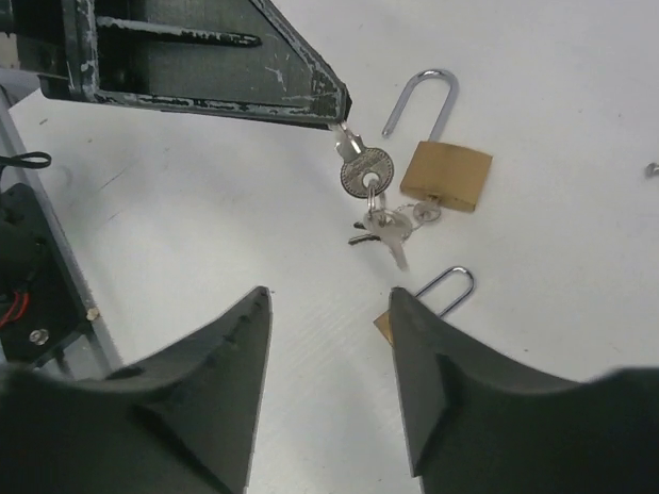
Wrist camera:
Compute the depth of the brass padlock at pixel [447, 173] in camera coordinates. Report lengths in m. 0.301 m.
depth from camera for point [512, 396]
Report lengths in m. 0.049 m.
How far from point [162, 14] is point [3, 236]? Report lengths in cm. 29.7 cm.
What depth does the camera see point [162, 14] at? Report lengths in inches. 5.3 in.
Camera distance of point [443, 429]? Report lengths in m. 0.078 m.
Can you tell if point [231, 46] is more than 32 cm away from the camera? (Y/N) N.
